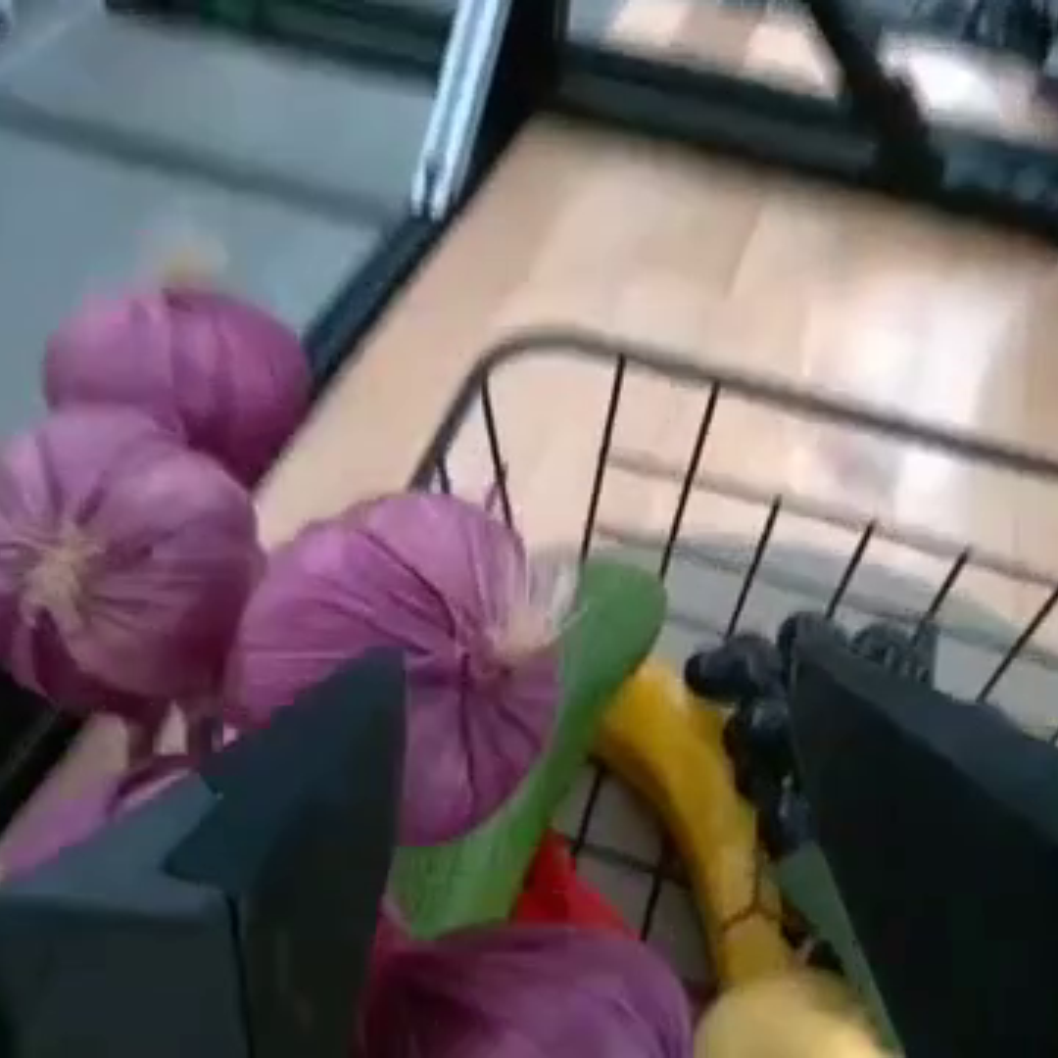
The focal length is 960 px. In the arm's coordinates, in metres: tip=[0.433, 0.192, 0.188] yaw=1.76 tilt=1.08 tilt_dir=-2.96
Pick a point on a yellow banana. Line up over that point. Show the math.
Yellow banana: at (683, 794)
Spot straight below the gripper: below the picture
Offset right in the picture ≈ 0.035 m
Offset up in the picture ≈ 0.056 m
Picture right, in the arm's axes = (cos(yaw), sin(yaw)) = (cos(1.76), sin(1.76)) = (-0.188, 0.982)
Picture up, in the arm's axes = (-sin(yaw), cos(yaw)) = (-0.982, -0.188)
Move = offset right * picture right + offset up * picture up = 0.035 * (-0.188, 0.982) + 0.056 * (-0.982, -0.188) = (-0.062, 0.024) m
Goal = tip + move = (0.433, 0.192) + (-0.062, 0.024) = (0.371, 0.216) m
Distance to move = sqrt((-0.062)^2 + 0.024^2) = 0.066 m
Already lined up (within 0.02 m)? 0.066 >= 0.02, so no
